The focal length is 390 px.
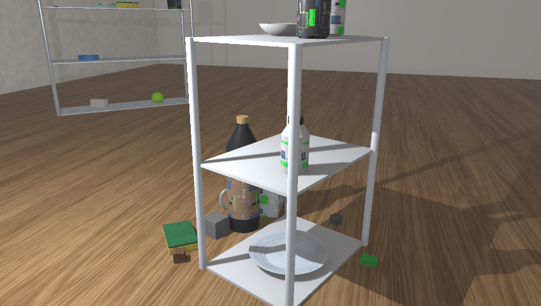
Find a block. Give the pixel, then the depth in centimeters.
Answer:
(369,260), 90.2 centimeters

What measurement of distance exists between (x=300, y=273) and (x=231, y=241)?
0.237m

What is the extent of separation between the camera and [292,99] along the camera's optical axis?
1.970 ft

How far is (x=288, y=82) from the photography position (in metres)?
1.001

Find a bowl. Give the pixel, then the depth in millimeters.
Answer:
[279, 29], 776 millimeters

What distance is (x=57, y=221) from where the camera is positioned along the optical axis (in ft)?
3.565

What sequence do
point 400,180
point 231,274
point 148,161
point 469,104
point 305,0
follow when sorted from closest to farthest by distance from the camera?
1. point 305,0
2. point 231,274
3. point 400,180
4. point 148,161
5. point 469,104

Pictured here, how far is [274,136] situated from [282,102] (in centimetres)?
169.3

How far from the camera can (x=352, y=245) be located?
97.2 centimetres

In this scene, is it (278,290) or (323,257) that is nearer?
(278,290)

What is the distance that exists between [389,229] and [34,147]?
152.0 centimetres

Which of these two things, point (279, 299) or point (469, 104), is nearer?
point (279, 299)

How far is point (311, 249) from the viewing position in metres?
0.943

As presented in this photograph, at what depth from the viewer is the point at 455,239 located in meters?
1.017

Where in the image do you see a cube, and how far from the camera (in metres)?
(335, 219), 1.070 metres

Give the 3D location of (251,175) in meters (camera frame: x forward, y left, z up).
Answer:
(0.745, 0.036, -0.044)

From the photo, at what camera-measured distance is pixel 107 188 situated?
1.299m

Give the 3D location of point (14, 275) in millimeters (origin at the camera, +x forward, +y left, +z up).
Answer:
(859, 568, -273)

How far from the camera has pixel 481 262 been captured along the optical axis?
921 mm

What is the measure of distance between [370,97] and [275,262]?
85.44 inches
